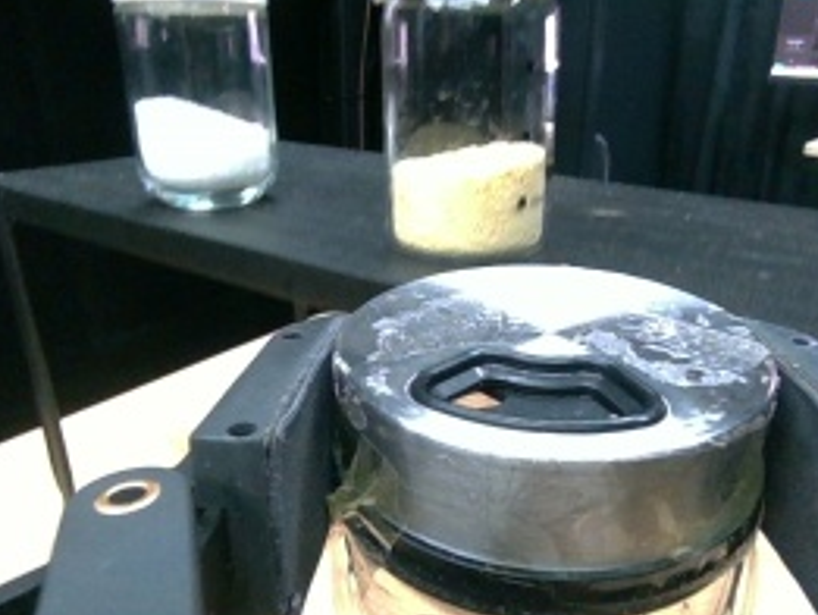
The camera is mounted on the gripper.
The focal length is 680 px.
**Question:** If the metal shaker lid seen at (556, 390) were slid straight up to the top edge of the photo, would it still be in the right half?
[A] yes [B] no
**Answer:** [A] yes

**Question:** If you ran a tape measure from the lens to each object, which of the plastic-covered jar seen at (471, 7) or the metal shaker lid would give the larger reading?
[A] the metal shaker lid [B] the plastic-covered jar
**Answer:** [B] the plastic-covered jar

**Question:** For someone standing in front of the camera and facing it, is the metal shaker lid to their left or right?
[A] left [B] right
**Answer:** [A] left

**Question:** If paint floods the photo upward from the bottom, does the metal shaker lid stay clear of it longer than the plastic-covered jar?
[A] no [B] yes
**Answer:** [A] no

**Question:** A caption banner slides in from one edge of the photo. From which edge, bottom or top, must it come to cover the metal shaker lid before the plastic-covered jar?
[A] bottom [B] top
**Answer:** [A] bottom

